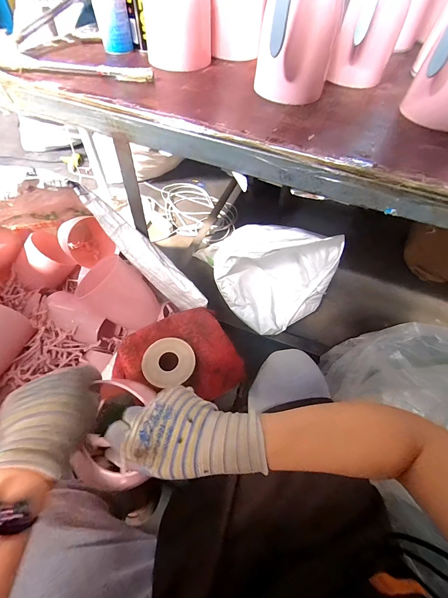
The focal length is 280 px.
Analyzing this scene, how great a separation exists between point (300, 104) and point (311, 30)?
111mm

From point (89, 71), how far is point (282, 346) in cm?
84.3

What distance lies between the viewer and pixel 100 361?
2.488 feet

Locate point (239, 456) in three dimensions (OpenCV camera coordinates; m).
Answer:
(0.015, 0.152, 0.270)

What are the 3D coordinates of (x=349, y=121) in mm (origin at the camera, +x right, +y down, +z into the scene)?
(228, -323, 511)

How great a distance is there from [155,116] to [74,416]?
0.491 m

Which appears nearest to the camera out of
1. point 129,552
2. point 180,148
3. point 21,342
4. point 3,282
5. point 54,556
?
point 54,556

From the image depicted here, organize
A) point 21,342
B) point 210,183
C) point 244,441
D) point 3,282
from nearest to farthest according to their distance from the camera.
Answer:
point 244,441
point 21,342
point 3,282
point 210,183

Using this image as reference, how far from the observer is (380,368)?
2.318 feet

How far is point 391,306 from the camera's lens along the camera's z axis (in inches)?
43.58

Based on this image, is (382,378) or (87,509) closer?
(87,509)

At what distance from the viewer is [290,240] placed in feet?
2.602

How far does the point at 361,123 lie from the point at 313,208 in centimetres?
82.7

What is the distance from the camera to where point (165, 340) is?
54.5 cm

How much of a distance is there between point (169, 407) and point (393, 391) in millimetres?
660

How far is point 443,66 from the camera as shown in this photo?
450mm

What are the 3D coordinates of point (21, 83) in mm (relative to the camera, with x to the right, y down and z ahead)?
(-387, -413, 537)

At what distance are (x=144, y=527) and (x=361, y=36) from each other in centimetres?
113.9

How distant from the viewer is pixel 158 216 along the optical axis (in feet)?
4.473

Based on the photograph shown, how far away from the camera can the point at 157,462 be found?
262 millimetres

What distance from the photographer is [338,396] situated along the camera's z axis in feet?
2.362

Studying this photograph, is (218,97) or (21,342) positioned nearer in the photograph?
(218,97)

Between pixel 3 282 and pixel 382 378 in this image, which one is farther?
pixel 3 282
